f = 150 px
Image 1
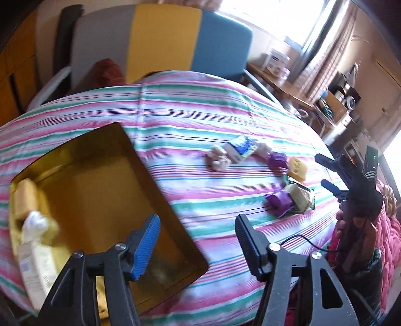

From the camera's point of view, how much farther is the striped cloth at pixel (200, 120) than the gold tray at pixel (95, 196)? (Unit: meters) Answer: 0.169
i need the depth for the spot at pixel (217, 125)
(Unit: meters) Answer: 0.396
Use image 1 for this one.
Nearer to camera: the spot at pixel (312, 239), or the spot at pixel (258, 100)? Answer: spot at pixel (312, 239)
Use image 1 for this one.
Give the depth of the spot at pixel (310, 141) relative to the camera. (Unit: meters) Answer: 0.558
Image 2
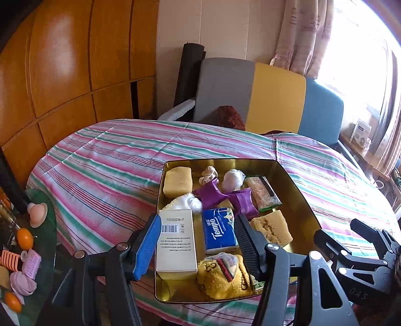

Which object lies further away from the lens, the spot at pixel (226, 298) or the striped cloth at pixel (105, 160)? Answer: striped cloth at pixel (105, 160)
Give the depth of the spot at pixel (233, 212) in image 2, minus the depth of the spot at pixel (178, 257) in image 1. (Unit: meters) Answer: 0.068
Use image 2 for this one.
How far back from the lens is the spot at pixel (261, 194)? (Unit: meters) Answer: 0.292
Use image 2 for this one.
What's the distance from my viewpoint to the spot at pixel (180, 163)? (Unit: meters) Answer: 0.341
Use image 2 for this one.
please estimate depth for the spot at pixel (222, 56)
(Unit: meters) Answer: 0.967
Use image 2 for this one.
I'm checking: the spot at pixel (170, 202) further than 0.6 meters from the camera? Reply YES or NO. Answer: NO
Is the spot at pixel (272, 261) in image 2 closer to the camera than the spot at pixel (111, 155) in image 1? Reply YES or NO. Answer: YES
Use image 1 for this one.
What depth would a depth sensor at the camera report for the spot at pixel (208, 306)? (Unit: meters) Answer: 0.166
